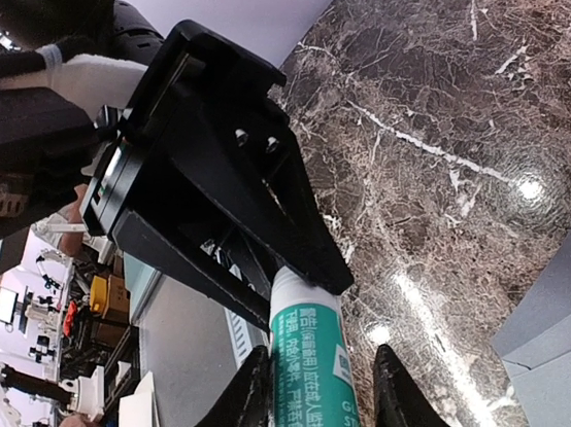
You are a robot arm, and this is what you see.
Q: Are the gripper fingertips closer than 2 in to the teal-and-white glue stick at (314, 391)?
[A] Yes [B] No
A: A
